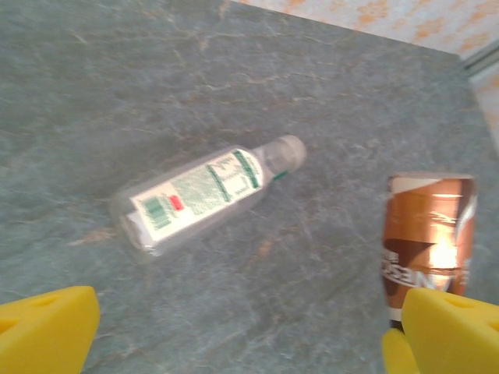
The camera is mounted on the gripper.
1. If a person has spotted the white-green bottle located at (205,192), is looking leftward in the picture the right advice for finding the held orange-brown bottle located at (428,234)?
no
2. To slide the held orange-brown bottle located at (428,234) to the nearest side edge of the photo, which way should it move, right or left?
right
